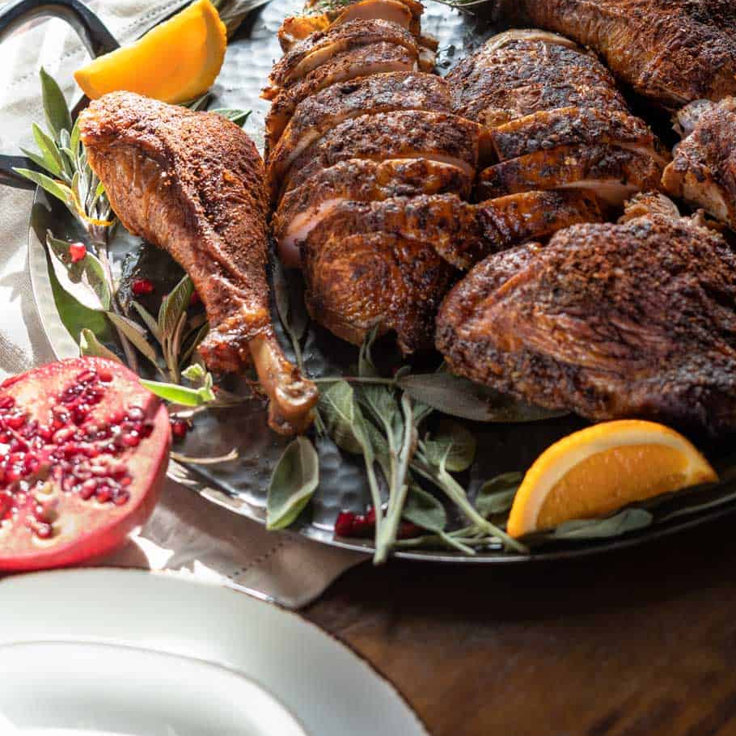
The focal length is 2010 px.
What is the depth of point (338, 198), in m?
0.821
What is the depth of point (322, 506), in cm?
77.4
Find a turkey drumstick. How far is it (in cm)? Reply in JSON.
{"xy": [200, 229], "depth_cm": 82.7}
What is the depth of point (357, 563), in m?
0.769
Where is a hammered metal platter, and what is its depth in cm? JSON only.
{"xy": [340, 358], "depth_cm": 82.3}
